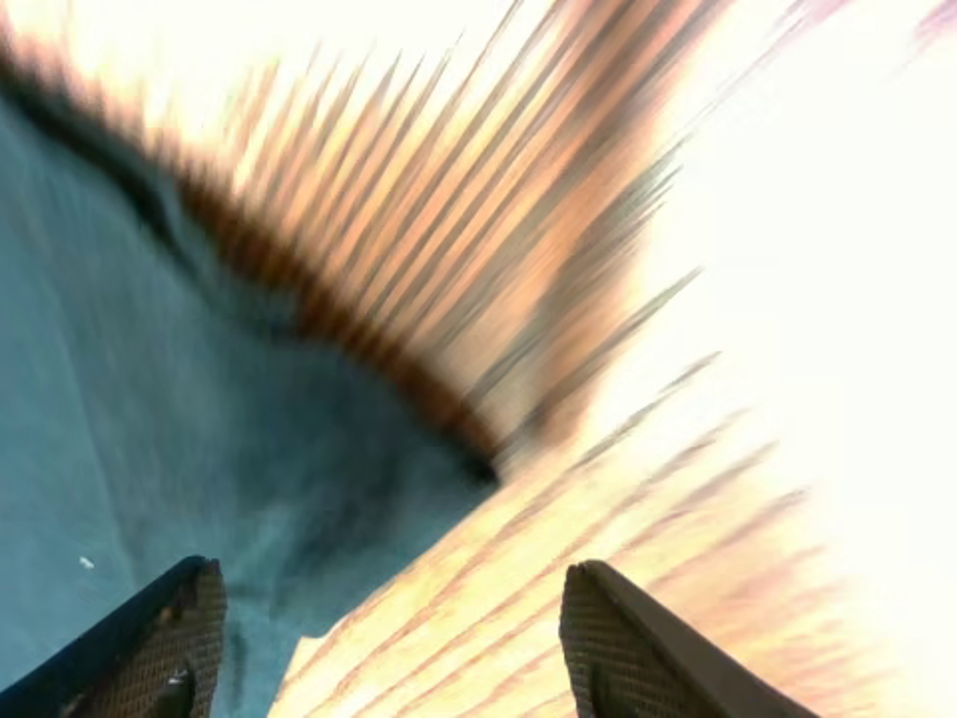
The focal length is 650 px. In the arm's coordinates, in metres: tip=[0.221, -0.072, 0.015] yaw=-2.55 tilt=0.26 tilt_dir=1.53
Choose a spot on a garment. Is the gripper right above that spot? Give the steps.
Garment: pixel (58, 417)
Where the gripper would land: (412, 473)
Error right in the picture ≈ -0.069 m
Error up in the picture ≈ 0.001 m
Picture right, in the arm's axes = (cos(yaw), sin(yaw)) = (cos(-2.55), sin(-2.55)) = (-0.830, -0.558)
Picture up, in the arm's axes = (-sin(yaw), cos(yaw)) = (0.558, -0.830)
Move = error right × picture right + error up × picture up = -0.069 × (-0.830, -0.558) + 0.001 × (0.558, -0.830) = (0.058, 0.038) m
New position = tip + move = (0.221, -0.072) + (0.058, 0.038) = (0.279, -0.034) m
Length of the move = √(0.058² + 0.038²) = 0.069 m
Lined up (within 0.02 m)? 0.069 ≥ 0.02, so no
